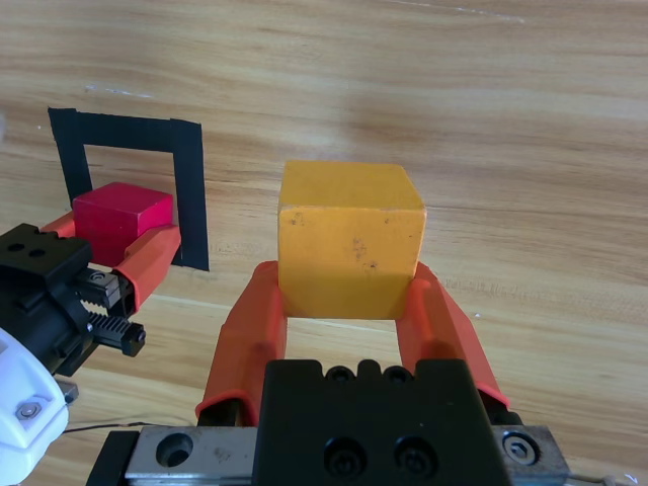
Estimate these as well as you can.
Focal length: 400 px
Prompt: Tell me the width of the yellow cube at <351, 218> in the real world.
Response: About 4.3 cm across.

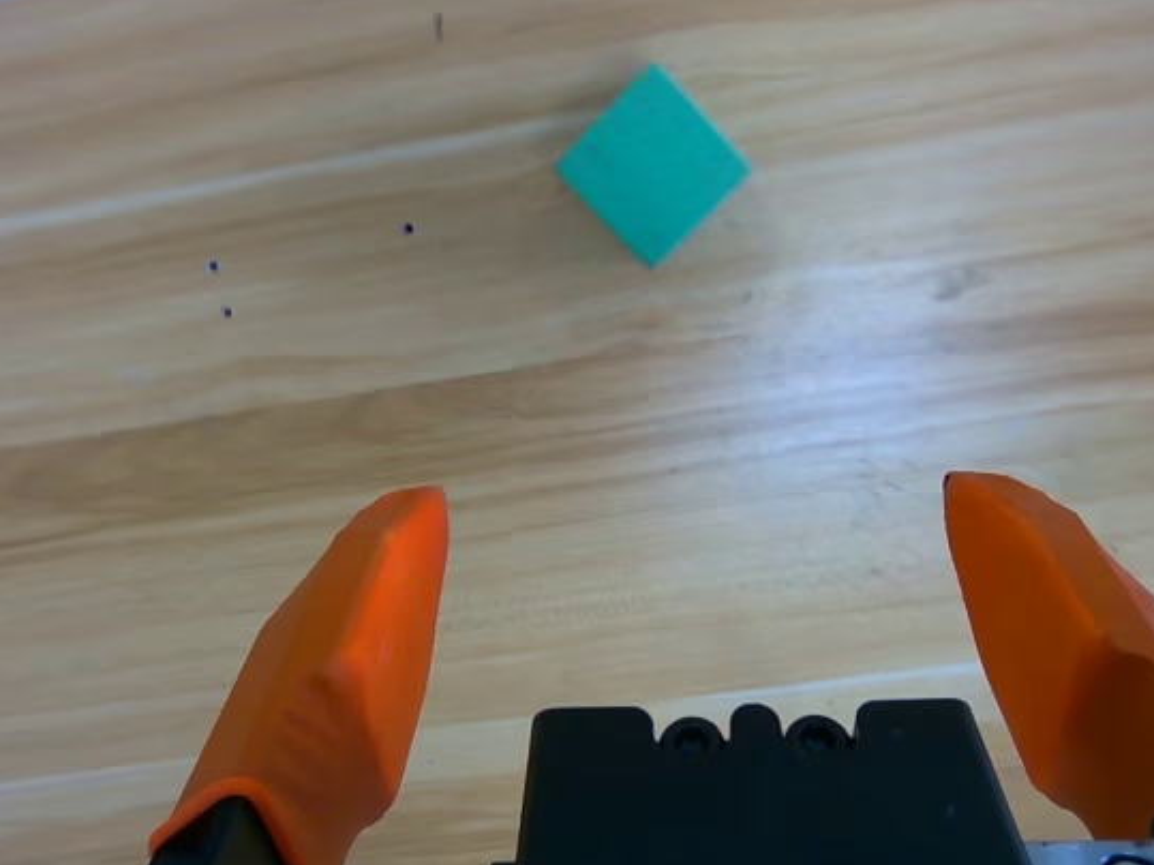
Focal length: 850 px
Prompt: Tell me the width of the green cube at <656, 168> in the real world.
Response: About 4.0 cm across.

